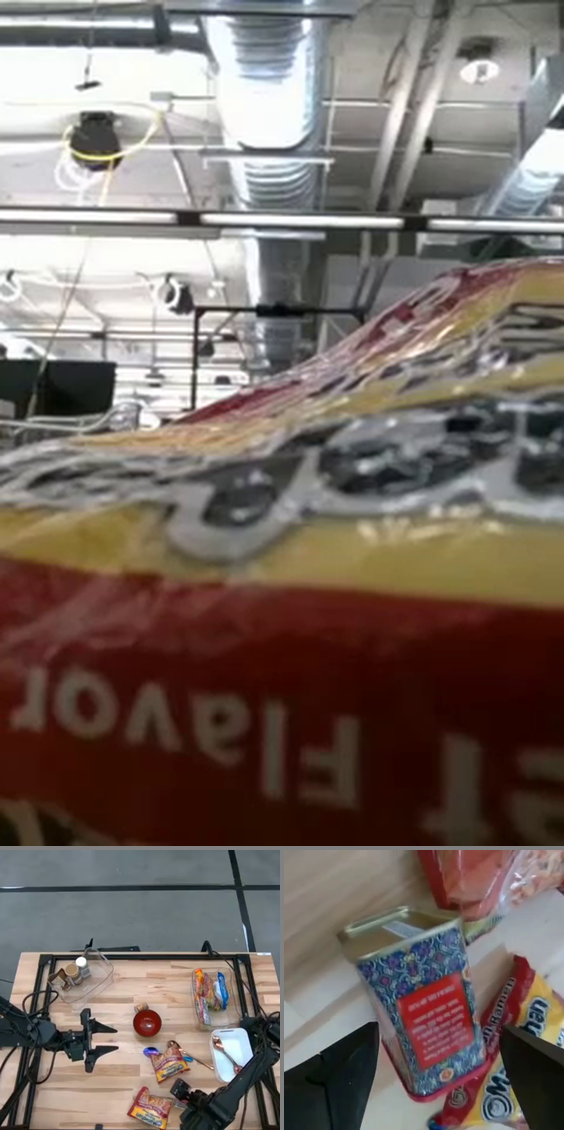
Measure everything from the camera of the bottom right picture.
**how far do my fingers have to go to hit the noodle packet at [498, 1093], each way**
Right by 4.6cm, down by 7.4cm, forward by 4.5cm.

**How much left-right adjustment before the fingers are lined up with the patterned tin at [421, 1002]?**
Left by 0.9cm.

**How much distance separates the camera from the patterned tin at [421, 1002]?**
~9.8cm.

